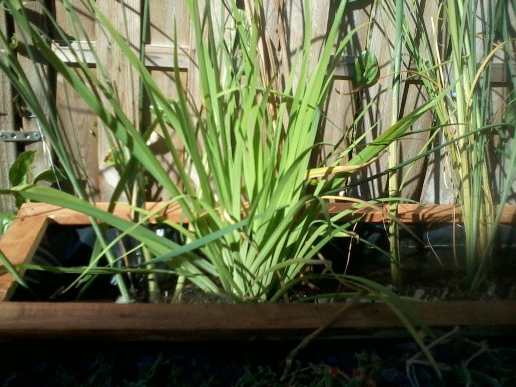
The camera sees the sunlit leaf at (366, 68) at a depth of 1.89 m.
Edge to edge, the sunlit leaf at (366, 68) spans 0.07 m.
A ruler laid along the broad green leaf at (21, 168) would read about 0.11 m.
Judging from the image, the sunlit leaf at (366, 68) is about 0.10 m long.
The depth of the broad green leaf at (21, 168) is 1.94 m.
